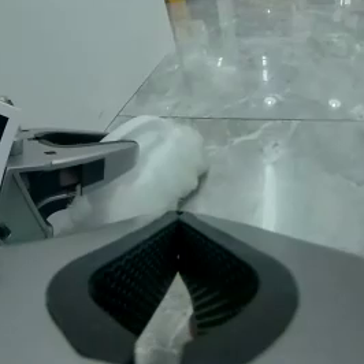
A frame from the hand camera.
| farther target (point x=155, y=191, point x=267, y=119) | Point x=267, y=119. |
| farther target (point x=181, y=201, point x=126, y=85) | Point x=126, y=85. |
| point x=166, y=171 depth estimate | 21.5 centimetres. |
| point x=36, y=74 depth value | 21.8 centimetres. |
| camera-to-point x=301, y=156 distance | 24.6 centimetres. |
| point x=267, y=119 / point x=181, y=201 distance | 18.2 centimetres. |
